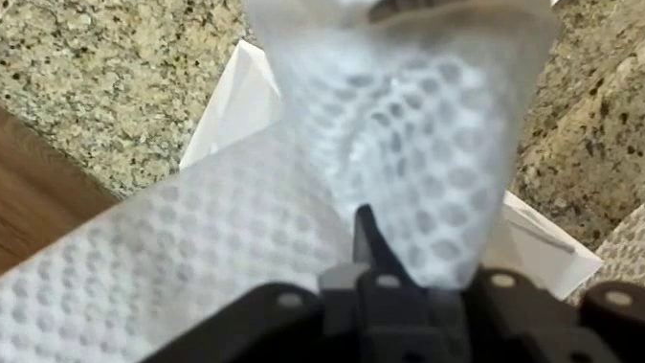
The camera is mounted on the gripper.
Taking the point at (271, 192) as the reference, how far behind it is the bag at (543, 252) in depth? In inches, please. The bag at (543, 252) is 12.7 in farther back.
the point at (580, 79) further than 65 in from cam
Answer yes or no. no
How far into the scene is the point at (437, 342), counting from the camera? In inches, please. It's roughly 4.1 in from the lens.
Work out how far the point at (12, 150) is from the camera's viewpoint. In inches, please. Maybe 57.9 in.
